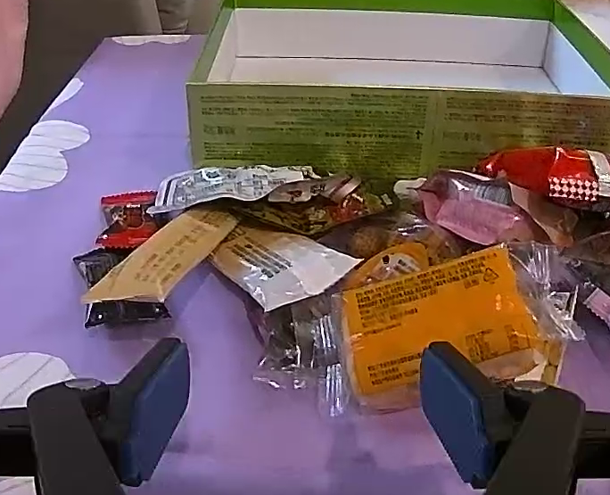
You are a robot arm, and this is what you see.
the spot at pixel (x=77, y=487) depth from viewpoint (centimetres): 7
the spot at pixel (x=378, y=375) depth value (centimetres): 25
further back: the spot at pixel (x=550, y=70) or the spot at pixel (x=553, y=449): spot at pixel (x=550, y=70)
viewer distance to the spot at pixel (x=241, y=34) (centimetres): 54
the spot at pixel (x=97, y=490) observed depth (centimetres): 7
